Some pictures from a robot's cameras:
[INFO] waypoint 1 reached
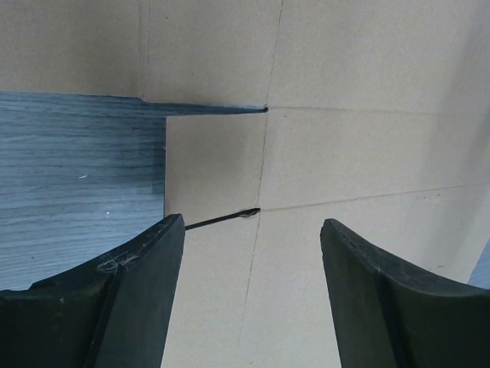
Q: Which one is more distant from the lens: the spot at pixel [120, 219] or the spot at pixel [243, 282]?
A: spot at pixel [243, 282]
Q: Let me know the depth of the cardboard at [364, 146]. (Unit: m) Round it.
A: 0.22
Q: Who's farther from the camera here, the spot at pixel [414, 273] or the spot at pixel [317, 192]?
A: spot at pixel [317, 192]
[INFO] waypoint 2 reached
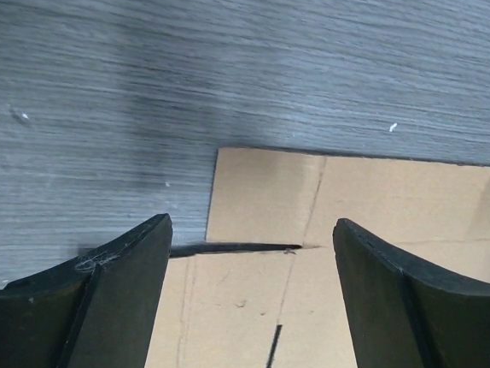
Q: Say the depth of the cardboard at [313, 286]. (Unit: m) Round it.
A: 0.22
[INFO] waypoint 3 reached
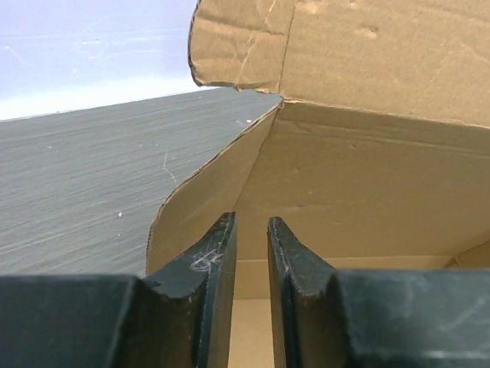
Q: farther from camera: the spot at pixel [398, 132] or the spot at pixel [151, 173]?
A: spot at pixel [151, 173]
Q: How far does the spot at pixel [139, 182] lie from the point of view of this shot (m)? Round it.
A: 0.41
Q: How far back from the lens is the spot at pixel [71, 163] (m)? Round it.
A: 0.41
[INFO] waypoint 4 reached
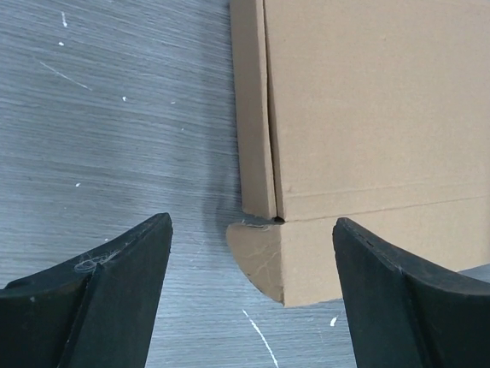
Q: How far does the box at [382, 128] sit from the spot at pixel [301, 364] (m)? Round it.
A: 0.23
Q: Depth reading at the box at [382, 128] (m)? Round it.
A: 0.25
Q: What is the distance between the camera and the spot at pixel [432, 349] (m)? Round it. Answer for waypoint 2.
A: 0.07
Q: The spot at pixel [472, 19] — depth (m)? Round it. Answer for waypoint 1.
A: 0.21
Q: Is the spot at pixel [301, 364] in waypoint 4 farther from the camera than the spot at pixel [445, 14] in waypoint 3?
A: yes
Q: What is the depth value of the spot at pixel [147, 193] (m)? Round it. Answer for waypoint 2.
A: 0.17
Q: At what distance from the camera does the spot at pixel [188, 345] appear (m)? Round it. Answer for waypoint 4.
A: 0.28
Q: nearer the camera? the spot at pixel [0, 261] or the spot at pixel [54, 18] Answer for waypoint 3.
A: spot at pixel [0, 261]
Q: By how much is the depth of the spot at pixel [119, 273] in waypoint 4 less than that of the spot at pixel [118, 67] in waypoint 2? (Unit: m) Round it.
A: 0.05
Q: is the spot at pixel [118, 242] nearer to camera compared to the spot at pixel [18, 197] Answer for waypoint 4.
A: yes
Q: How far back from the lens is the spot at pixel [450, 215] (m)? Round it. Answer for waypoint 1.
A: 0.31
